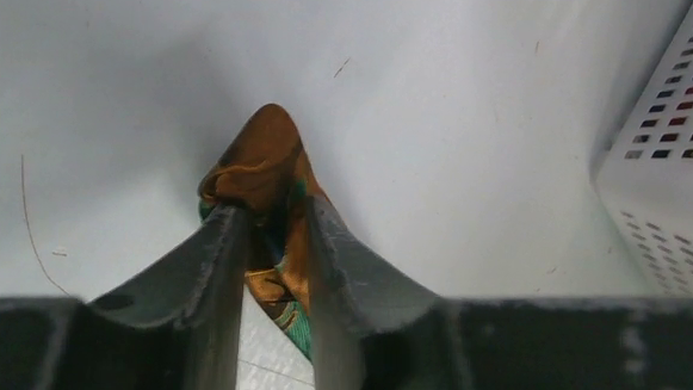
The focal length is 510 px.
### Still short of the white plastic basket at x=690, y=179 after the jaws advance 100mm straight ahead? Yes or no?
No

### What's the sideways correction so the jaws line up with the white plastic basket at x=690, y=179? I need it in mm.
Looks like 186mm to the right.

